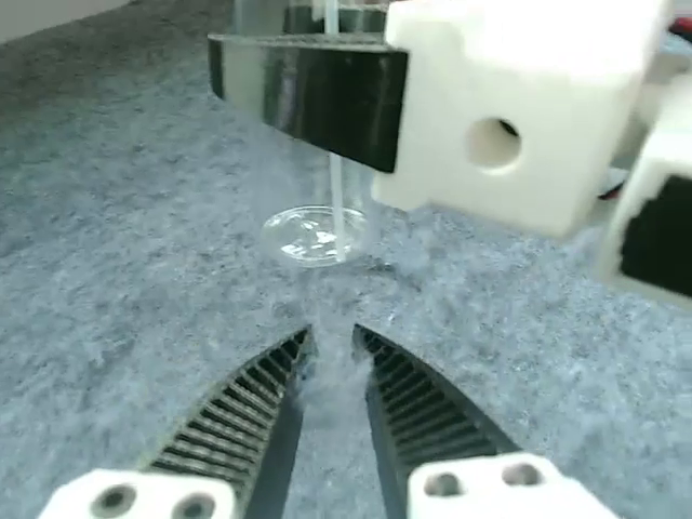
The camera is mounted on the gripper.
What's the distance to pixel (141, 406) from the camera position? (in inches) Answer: about 7.8 inches
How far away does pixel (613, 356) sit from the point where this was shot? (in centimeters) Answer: about 21.1 centimeters
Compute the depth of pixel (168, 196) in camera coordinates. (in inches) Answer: about 10.7 inches
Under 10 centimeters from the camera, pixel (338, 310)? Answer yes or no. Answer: no
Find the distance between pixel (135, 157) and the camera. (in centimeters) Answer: about 29.4 centimeters
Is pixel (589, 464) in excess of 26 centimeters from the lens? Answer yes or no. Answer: no
